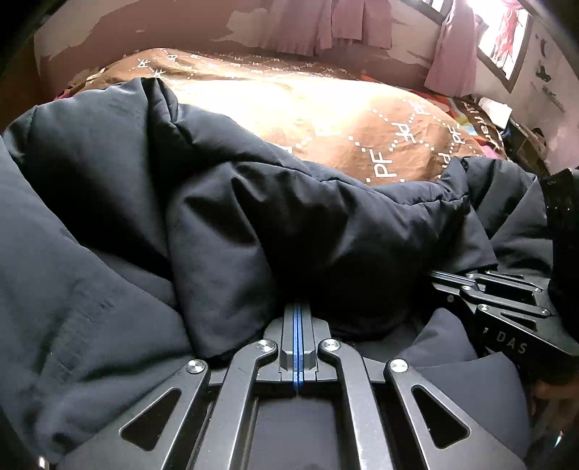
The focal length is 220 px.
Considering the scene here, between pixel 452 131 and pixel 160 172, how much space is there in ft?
1.186

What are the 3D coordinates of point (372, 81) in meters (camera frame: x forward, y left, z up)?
(0.545, -0.264, 0.527)

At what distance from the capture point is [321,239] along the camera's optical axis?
110mm

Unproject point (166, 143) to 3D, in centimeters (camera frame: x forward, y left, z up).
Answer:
(8.4, 5.9, 4.6)

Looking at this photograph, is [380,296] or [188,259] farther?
[380,296]

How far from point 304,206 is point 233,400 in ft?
0.273

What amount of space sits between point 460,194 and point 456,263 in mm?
65

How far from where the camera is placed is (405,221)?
0.122 metres

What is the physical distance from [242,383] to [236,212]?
0.066m

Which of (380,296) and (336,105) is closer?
(380,296)

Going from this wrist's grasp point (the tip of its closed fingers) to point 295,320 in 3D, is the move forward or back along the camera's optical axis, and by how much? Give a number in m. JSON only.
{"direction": "back", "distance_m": 0.033}

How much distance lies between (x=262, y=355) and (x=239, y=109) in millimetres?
219

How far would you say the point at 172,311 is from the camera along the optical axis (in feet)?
0.254

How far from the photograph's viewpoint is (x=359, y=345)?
122 millimetres

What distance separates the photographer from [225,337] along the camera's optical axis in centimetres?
7.8

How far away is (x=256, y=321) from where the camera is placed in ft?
0.298

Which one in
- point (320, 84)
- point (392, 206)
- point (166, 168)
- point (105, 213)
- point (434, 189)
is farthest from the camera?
point (320, 84)

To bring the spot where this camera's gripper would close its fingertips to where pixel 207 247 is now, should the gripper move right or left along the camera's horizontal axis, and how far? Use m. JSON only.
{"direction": "left", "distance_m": 0.034}

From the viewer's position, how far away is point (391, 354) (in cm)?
11.4

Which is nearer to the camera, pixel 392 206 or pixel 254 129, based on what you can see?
pixel 392 206

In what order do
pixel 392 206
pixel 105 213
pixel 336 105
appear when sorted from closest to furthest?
pixel 105 213, pixel 392 206, pixel 336 105

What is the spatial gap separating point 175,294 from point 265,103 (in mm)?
220

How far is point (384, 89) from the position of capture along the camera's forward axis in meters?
0.257

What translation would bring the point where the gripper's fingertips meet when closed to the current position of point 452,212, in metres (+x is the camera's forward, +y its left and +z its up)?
(0.011, -0.128, 0.058)

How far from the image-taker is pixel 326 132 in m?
0.207

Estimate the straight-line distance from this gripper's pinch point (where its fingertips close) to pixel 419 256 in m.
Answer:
0.091

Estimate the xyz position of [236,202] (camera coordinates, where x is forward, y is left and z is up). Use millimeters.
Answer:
(91, 23, 17)
